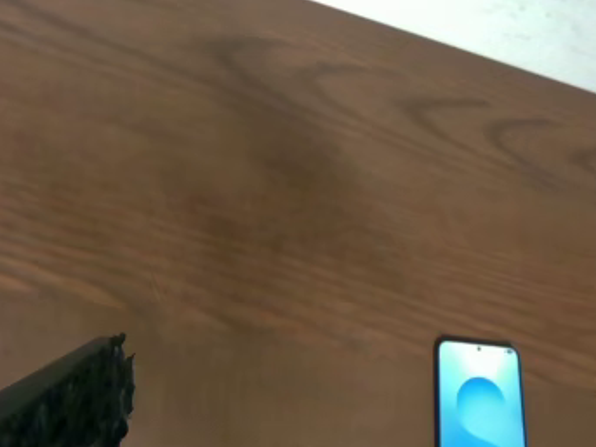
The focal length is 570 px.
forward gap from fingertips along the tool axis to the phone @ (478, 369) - 26.9 cm
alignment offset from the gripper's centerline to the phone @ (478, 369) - Right by 8.3 cm and down by 27.3 cm
